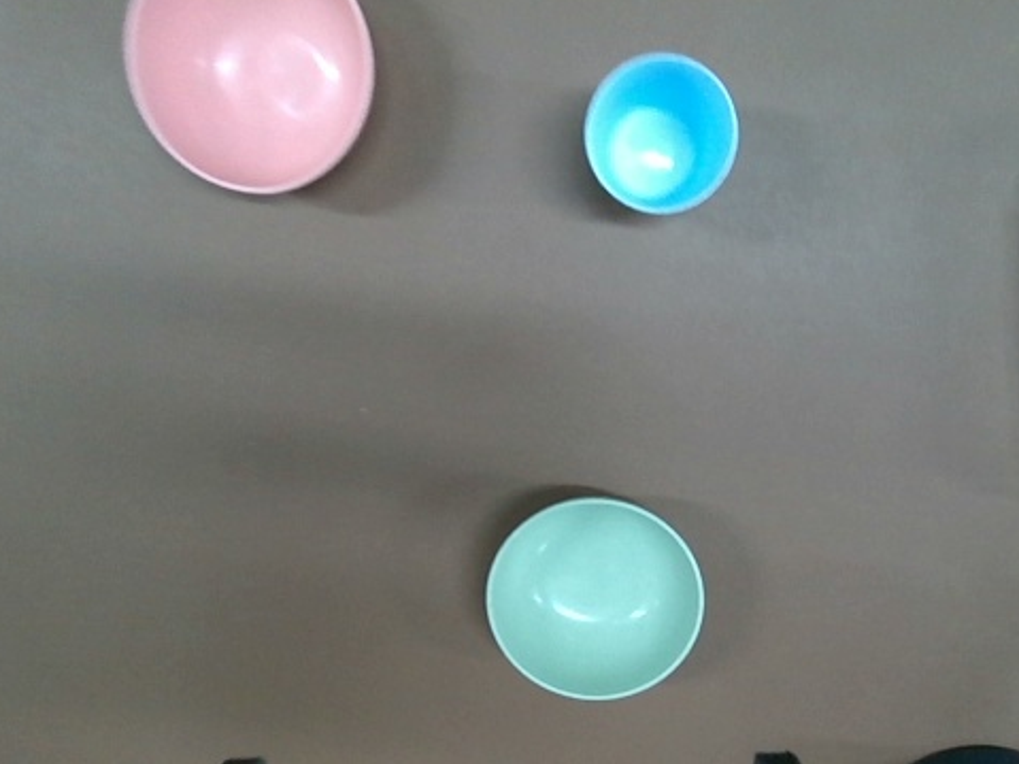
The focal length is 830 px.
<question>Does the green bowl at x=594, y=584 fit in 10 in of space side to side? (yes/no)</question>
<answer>Yes</answer>
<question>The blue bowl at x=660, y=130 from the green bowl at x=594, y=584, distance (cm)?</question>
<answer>28.8 cm</answer>
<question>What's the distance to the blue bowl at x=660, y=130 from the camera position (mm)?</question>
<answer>481 mm</answer>
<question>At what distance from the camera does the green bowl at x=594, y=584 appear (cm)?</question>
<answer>55.6 cm</answer>
